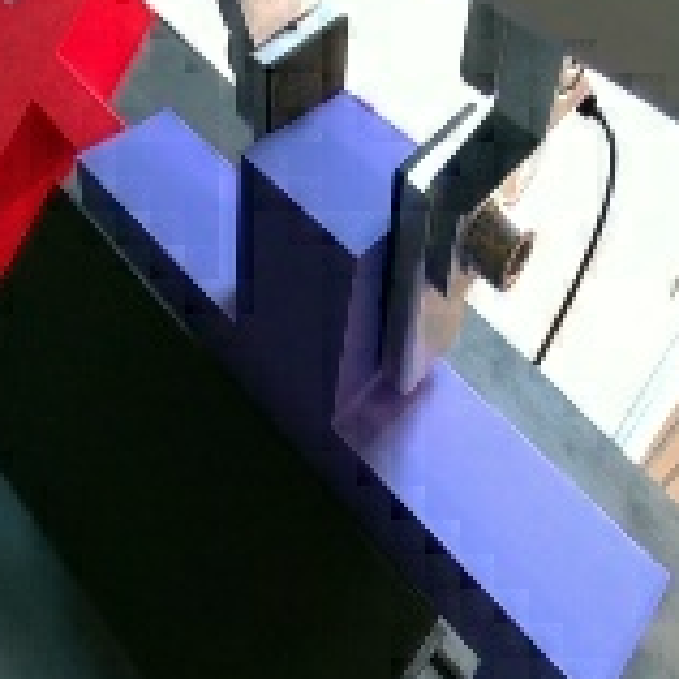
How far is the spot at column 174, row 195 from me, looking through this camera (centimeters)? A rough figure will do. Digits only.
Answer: 17
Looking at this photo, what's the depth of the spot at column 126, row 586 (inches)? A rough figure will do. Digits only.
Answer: 6
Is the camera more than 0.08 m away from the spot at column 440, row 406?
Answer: yes
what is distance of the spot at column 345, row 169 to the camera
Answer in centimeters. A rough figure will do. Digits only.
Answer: 13
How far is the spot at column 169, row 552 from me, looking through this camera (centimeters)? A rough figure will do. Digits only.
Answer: 14
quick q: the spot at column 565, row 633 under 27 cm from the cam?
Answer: yes
